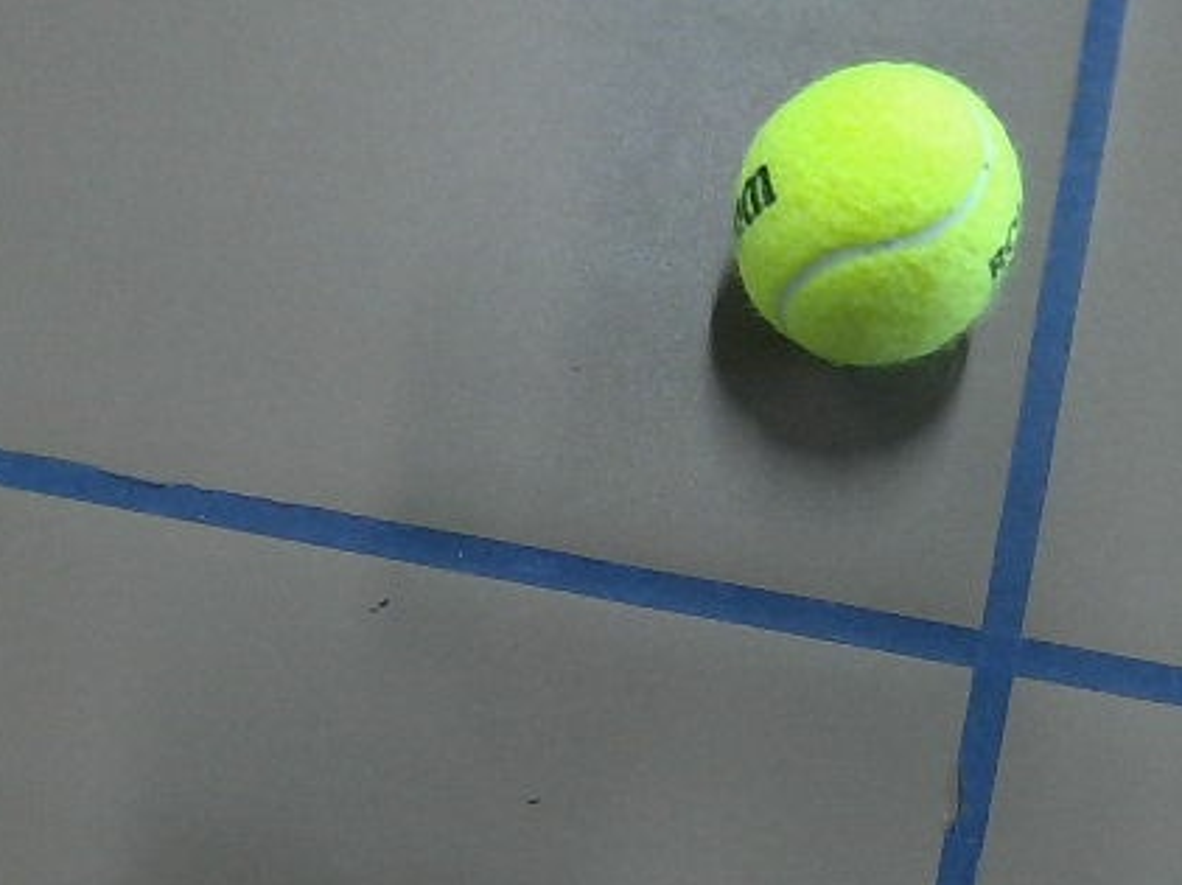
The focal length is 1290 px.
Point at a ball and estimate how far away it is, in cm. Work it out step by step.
Position in the image: (878, 189)
Edges: (878, 63), (878, 365)
Apparent size = 365 − 63 = 302 px
Real size ≈ 6.7 cm
Depth = focal length × real size ÷ apparent size = 1290 × 6.7 ÷ 302 = 28.6 cm
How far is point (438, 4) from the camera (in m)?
0.353
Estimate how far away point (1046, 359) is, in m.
0.337
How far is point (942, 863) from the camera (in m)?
0.329
